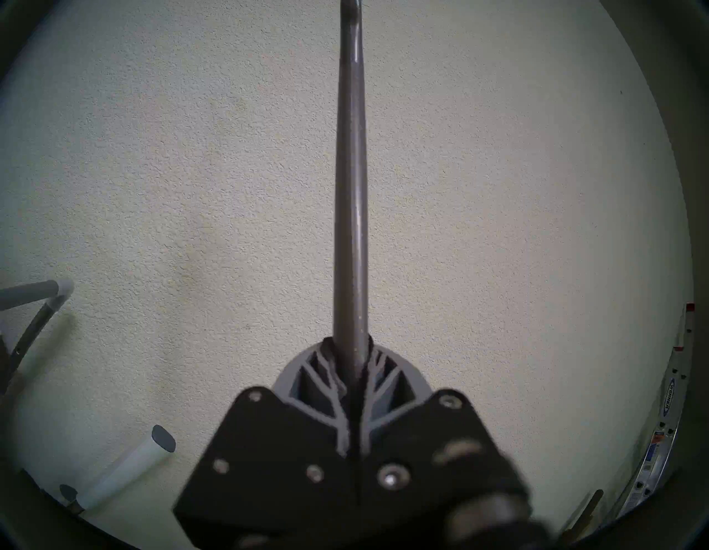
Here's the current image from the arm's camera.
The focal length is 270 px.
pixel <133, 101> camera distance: 231 mm
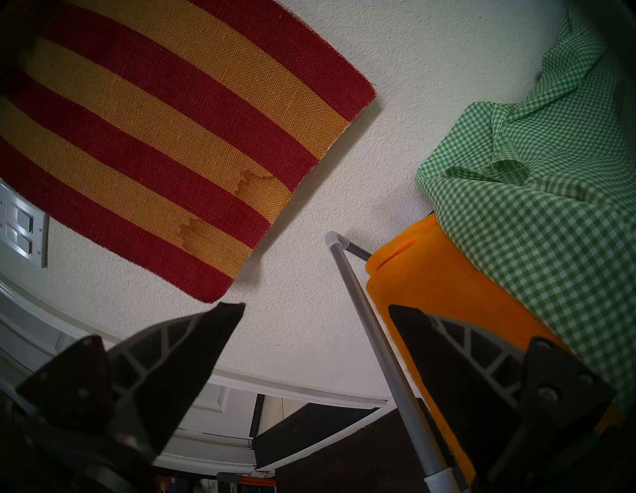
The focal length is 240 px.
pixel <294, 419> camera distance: 983 mm
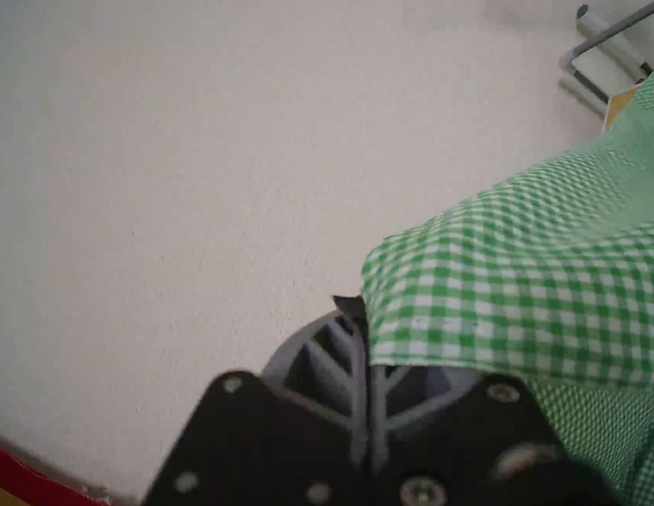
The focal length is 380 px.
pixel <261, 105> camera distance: 383 mm
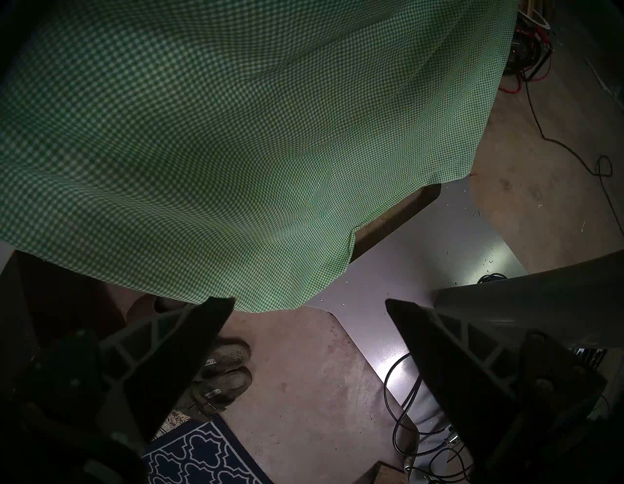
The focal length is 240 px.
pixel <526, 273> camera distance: 631 mm
